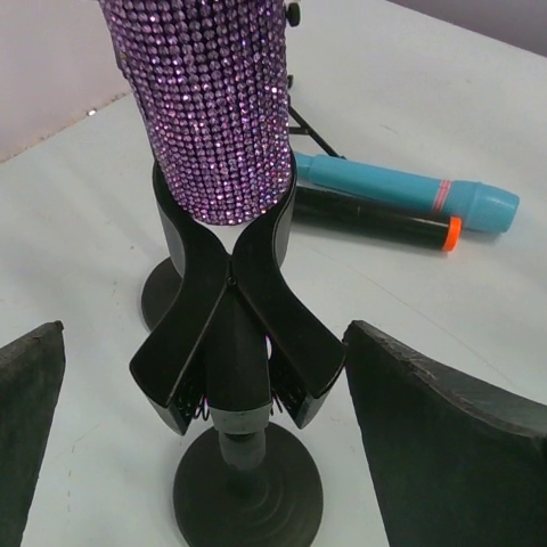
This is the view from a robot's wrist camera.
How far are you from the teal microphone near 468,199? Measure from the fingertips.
40.4 cm
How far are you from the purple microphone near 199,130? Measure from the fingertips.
6.2 cm
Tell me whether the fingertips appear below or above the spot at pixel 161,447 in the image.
above
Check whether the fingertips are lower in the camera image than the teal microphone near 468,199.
yes
